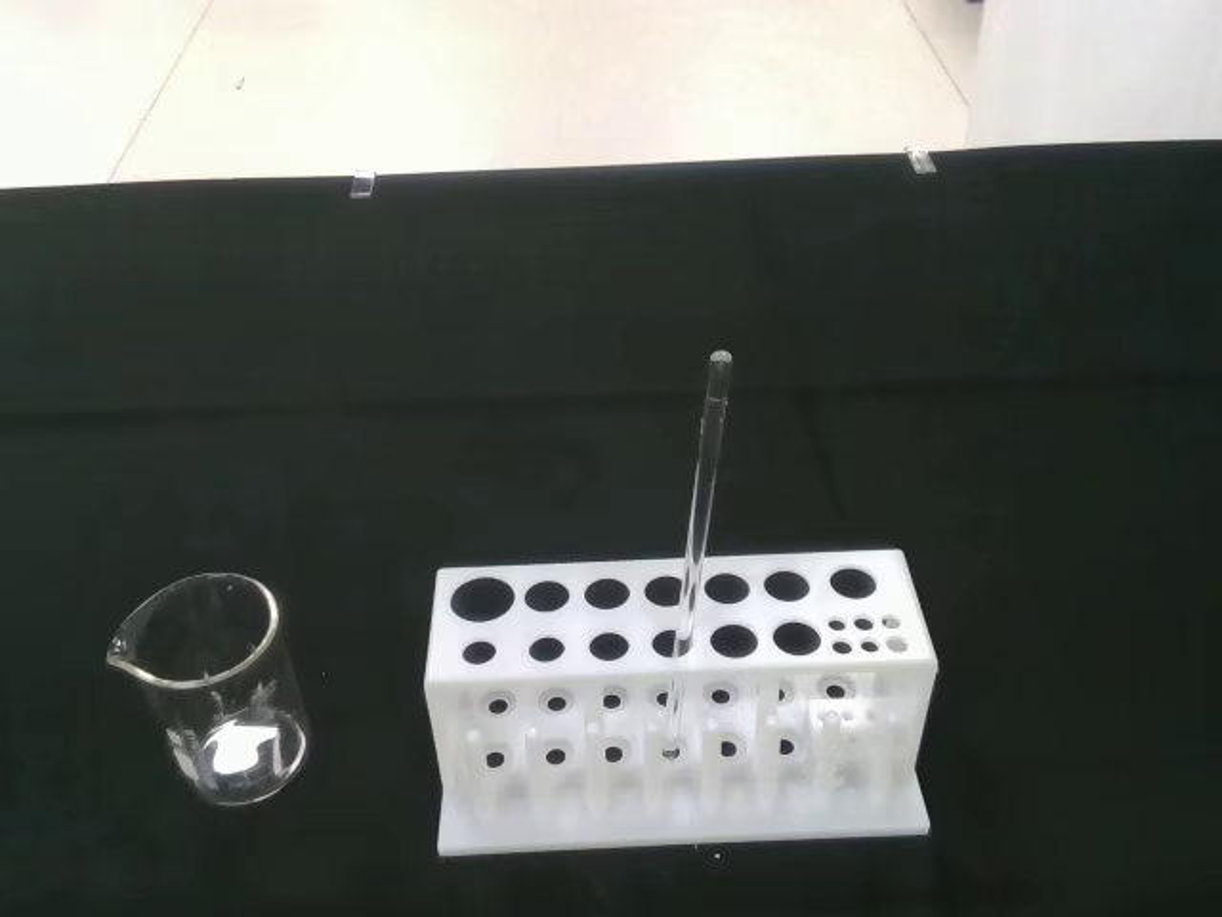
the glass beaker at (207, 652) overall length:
112 millimeters
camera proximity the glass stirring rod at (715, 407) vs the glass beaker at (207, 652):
the glass stirring rod
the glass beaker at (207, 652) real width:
63 millimeters
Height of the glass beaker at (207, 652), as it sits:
96 millimeters
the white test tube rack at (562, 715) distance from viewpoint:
531 millimeters
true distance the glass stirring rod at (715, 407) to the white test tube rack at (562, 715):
178 millimeters
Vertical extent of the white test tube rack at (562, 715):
94 millimeters
